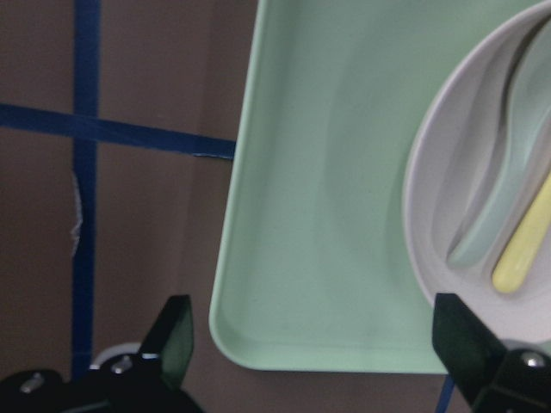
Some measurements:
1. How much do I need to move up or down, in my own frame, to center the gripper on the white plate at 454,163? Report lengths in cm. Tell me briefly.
Just 4.7 cm up.
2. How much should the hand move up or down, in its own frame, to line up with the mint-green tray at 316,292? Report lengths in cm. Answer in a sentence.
It's 2.5 cm down.
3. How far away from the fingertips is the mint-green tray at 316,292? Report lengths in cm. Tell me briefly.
7.1 cm away.
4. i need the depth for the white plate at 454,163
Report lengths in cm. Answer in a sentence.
Its depth is about 22.3 cm.
